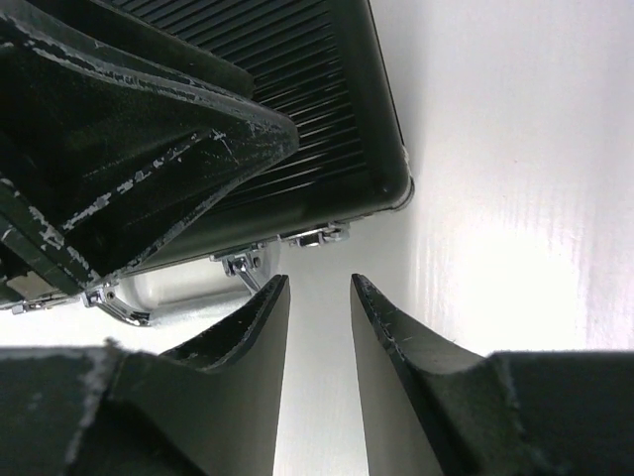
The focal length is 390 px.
1. Which is nearer to us in this shot, the spot at (255, 328) or the spot at (484, 108)?
The spot at (255, 328).
2. Need to know how much deeper the spot at (356, 31) is than the spot at (283, 299).
2.6 cm, approximately.
3. Camera distance of the spot at (546, 31)?
The spot at (546, 31) sits about 18.3 cm away.
4. Which is nearest the camera out of the spot at (240, 357) and the spot at (336, 431)?
The closer one is the spot at (240, 357).
5. What's the spatial distance between the spot at (336, 431) and the spot at (283, 299)?
I get 13.5 cm.
6. How far off is the spot at (356, 31) from the spot at (484, 108)?
roughly 8.2 cm
7. In the actual world, the spot at (546, 31) is how far from the spot at (255, 328)?
It's about 19.5 cm.
